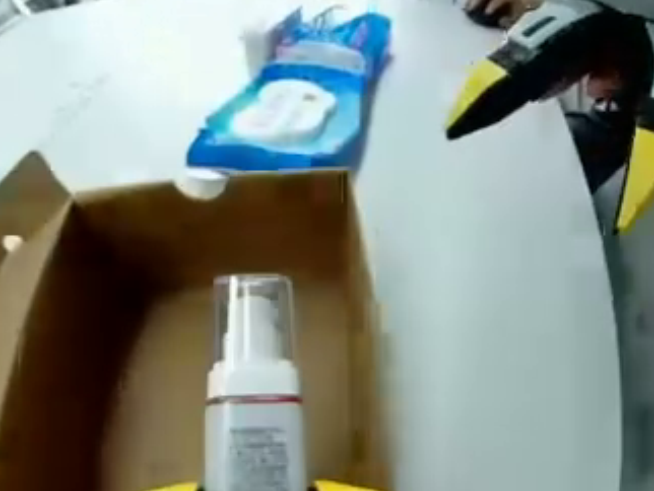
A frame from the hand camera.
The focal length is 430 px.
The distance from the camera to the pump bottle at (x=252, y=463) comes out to 9.6 cm.
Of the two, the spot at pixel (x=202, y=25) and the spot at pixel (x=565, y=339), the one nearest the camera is the spot at pixel (x=565, y=339).
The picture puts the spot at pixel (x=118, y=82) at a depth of 47.5 cm.
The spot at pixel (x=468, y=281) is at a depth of 28.7 cm.
